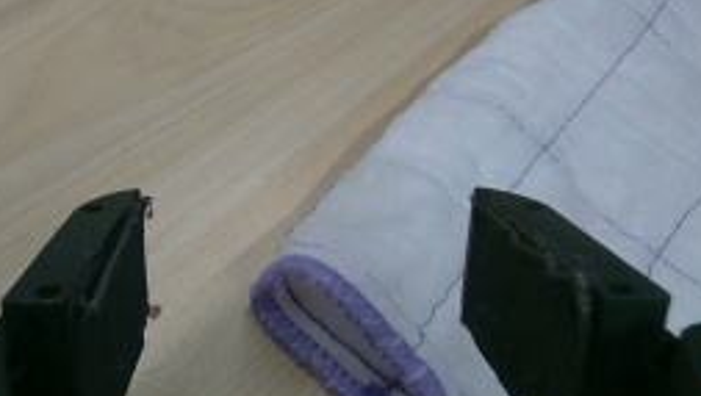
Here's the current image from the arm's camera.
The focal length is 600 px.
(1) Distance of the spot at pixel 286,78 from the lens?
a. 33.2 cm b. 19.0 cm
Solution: b
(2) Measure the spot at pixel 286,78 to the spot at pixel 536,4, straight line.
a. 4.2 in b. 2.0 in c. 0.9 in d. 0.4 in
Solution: a
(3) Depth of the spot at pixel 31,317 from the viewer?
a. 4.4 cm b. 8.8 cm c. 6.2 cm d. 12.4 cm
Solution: c
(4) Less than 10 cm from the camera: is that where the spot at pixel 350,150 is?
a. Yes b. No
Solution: b
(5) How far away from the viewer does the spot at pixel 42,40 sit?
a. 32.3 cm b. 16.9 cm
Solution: b
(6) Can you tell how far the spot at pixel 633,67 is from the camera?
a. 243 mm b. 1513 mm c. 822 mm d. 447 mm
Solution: a
